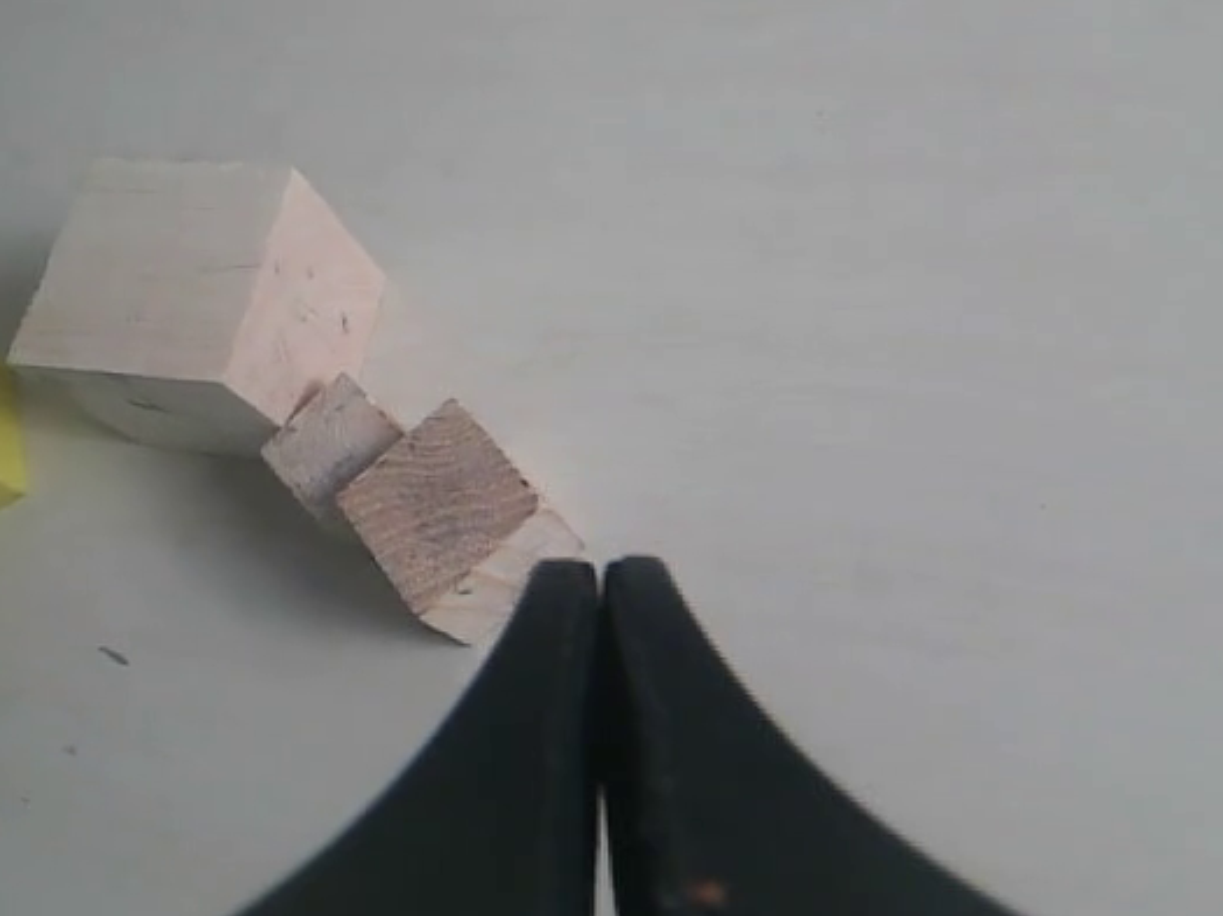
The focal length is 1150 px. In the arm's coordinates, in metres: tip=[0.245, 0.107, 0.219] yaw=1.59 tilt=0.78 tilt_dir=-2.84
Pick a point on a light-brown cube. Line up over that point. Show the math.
Light-brown cube: pixel (439, 502)
Spot straight below the gripper: (791, 748)
Error right in the image ≈ -0.097 m
Error up in the image ≈ 0.067 m
Image right, in the arm's axes = (cos(yaw), sin(yaw)) = (cos(1.59), sin(1.59)) = (-0.019, 1.000)
Image up, in the arm's axes = (-sin(yaw), cos(yaw)) = (-1.000, -0.019)
Move = error right * image right + error up * image up = -0.097 * (-0.019, 1.000) + 0.067 * (-1.000, -0.019) = (-0.065, -0.098) m
New position = tip + move = (0.245, 0.107) + (-0.065, -0.098) = (0.180, 0.009) m
Distance to move = sqrt((-0.065)^2 + (-0.098)^2) = 0.118 m
Already lined up (within 0.02 m)? 0.118 >= 0.02, so no
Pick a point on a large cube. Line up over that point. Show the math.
Large cube: pixel (196, 301)
Spot straight below the gripper: (791, 748)
Error right in the image ≈ -0.173 m
Error up in the image ≈ 0.128 m
Image right, in the arm's axes = (cos(yaw), sin(yaw)) = (cos(1.59), sin(1.59)) = (-0.019, 1.000)
Image up, in the arm's axes = (-sin(yaw), cos(yaw)) = (-1.000, -0.019)
Move = error right * image right + error up * image up = -0.173 * (-0.019, 1.000) + 0.128 * (-1.000, -0.019) = (-0.125, -0.175) m
New position = tip + move = (0.245, 0.107) + (-0.125, -0.175) = (0.120, -0.068) m
Distance to move = sqrt((-0.125)^2 + (-0.175)^2) = 0.215 m
Already lined up (within 0.02 m)? 0.215 >= 0.02, so no
